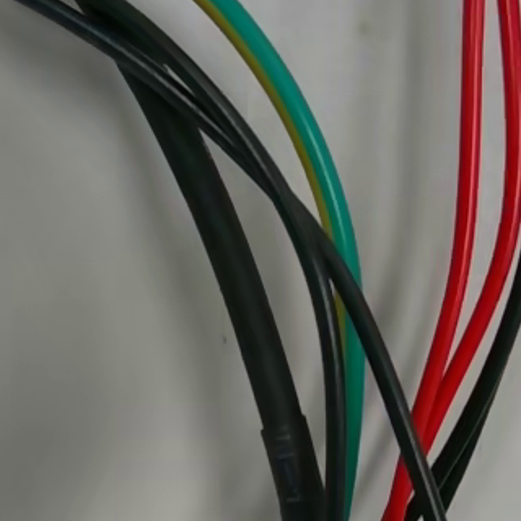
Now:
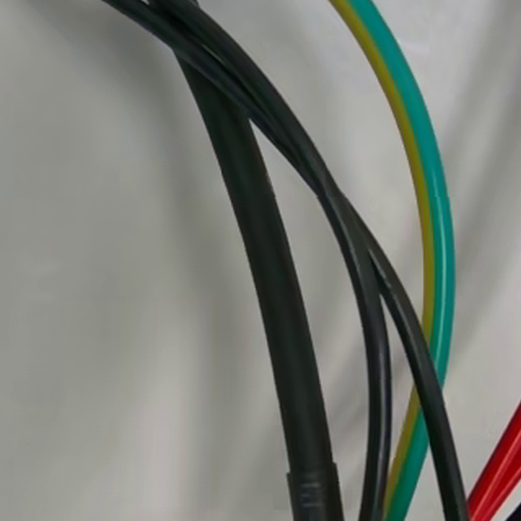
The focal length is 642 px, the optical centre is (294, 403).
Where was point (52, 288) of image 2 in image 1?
out of view
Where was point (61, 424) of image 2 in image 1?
out of view
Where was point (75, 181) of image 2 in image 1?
out of view
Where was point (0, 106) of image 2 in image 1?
out of view
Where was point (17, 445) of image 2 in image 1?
out of view
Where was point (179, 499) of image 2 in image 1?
out of view
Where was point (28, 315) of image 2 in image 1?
out of view
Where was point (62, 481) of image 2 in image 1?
out of view
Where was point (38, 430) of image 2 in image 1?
out of view
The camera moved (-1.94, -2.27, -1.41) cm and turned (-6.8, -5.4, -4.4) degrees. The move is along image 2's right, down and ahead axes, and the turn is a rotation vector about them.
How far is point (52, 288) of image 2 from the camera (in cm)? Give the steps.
Same point in image 1: out of view, so can't triangulate
Estimated depth ≈ 9.9 cm
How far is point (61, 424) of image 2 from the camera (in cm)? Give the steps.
Same point in image 1: out of view, so can't triangulate
Estimated depth ≈ 10.7 cm
